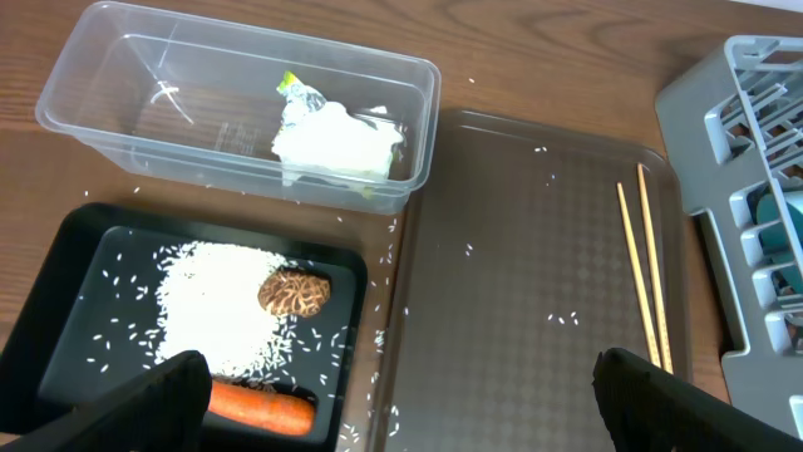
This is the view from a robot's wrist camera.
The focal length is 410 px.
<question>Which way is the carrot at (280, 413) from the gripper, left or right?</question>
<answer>From what I can see, left.</answer>
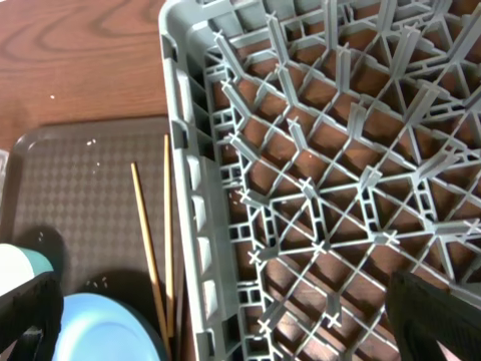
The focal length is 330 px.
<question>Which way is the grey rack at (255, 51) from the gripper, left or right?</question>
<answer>From what I can see, right.</answer>
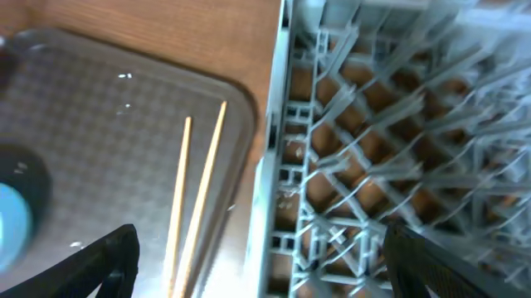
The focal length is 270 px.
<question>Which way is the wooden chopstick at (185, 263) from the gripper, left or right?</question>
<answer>From what I can see, left.</answer>
